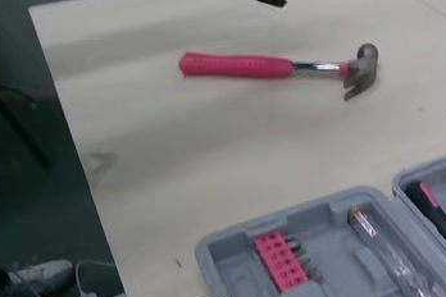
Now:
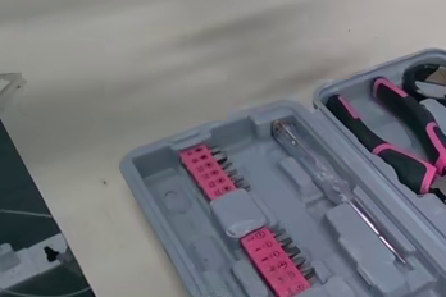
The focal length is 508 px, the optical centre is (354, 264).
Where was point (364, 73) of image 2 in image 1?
out of view
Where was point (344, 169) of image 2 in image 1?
[422, 264]
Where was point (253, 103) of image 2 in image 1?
[331, 189]
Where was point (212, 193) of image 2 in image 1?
[283, 285]
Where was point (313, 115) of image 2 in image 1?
[391, 203]
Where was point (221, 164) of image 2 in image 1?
[294, 252]
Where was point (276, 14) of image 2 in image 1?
[358, 96]
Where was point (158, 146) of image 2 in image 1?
[233, 231]
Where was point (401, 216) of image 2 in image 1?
out of view
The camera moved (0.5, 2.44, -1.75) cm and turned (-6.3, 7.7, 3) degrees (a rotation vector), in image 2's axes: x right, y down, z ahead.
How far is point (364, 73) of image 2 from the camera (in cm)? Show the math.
Match in image 1: out of view, so can't triangulate
Depth by eye ~ 36.3 cm
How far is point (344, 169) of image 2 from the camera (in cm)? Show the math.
Match in image 1: (422, 264)
Lens distortion: small
Without the rotation = (422, 264) rotated by (6.3, -7.7, -3) degrees = (352, 206)
Parallax in y = 206 - 169 = 37 px
Pixels from centre = 206 - 264 = -58 px
Depth = (focal length * move down - pixels from centre * move ahead) / parallax = (508 * 2.44 - (-58) * (-1.75)) / 37 = (1239.52 - 101.5) / 37 = 1138.02 / 37 = 30.8 cm
